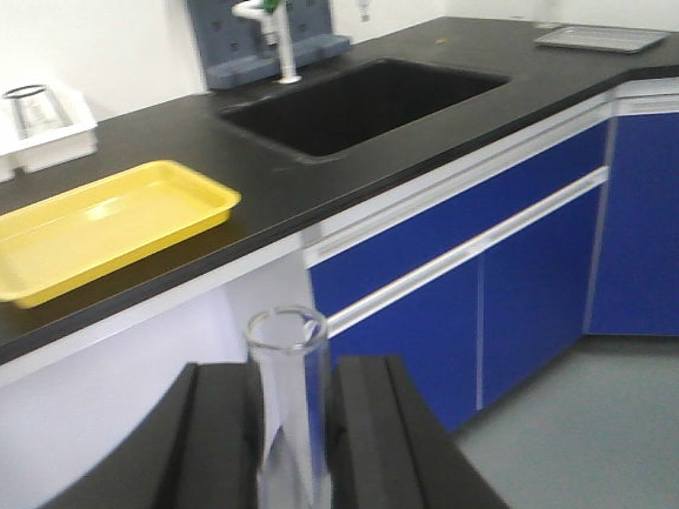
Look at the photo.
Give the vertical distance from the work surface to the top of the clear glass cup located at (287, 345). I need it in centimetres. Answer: 31.0 centimeters
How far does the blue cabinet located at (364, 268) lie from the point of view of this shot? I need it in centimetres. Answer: 95.5 centimeters
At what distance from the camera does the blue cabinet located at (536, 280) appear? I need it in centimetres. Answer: 128.3 centimeters
